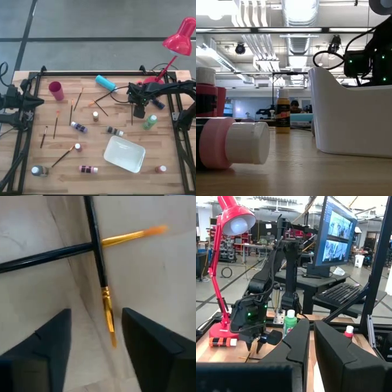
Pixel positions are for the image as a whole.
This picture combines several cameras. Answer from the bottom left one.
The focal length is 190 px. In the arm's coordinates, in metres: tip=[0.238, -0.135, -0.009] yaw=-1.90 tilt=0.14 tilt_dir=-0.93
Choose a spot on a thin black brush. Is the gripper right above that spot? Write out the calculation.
Thin black brush: pixel (96, 246)
Spot straight below the gripper: (101, 316)
Offset right in the picture ≈ -0.004 m
Offset up in the picture ≈ 0.041 m
Picture right, in the arm's axes = (cos(yaw), sin(yaw)) = (cos(-1.90), sin(-1.90)) = (-0.323, -0.946)
Picture up, in the arm's axes = (-sin(yaw), cos(yaw)) = (0.946, -0.323)
Move = offset right × picture right + offset up × picture up = -0.004 × (-0.323, -0.946) + 0.041 × (0.946, -0.323) = (0.040, -0.009) m
Target = tip + move = (0.238, -0.135) + (0.040, -0.009) = (0.278, -0.144) m
Length of the move = √(0.040² + (-0.009)²) = 0.041 m
Lined up (within 0.02 m)? 0.041 ≥ 0.02, so no
